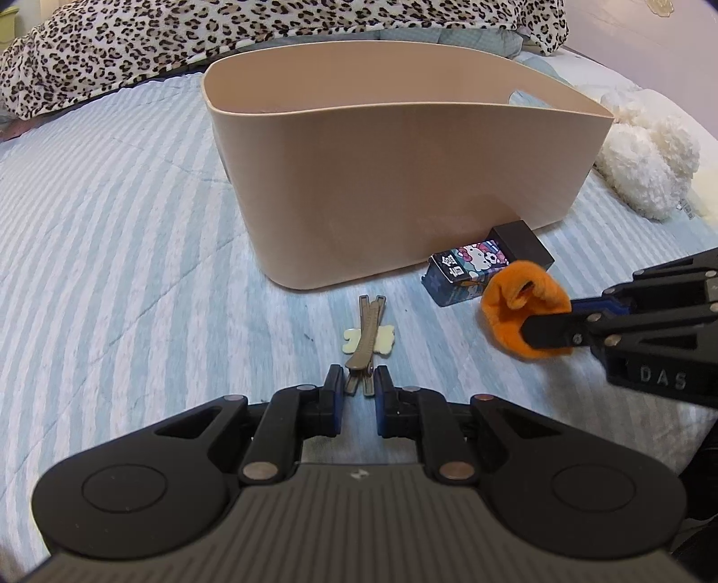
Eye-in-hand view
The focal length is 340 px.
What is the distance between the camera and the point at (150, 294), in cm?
Approximately 18.4 centimeters.
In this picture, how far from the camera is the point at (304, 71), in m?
0.247 meters.
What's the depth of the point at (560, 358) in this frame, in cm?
17.7 centimeters.
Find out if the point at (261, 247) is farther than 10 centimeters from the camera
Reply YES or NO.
YES.
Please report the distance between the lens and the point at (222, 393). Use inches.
Approximately 6.0 inches.
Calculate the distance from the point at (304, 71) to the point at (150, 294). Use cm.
About 22.3 centimeters.
